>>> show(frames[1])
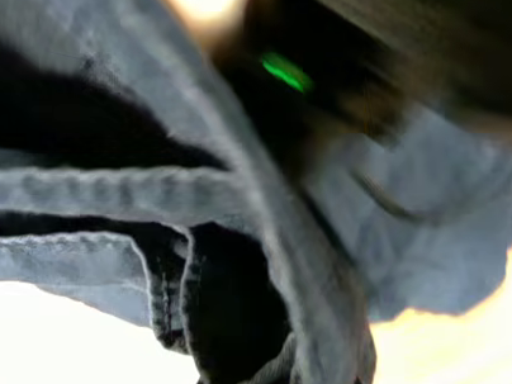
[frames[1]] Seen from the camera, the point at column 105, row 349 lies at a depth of 29 cm.
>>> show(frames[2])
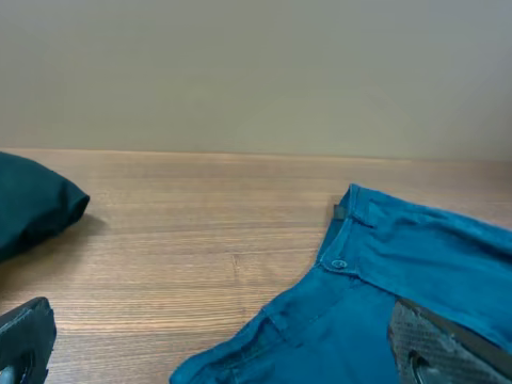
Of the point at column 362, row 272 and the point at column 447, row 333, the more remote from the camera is the point at column 362, row 272.
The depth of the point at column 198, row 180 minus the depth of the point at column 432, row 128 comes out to -15 cm.
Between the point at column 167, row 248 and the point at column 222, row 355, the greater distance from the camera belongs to the point at column 167, row 248.
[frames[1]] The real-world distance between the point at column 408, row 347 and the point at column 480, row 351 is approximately 5 cm.
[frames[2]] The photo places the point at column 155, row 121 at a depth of 57 cm.
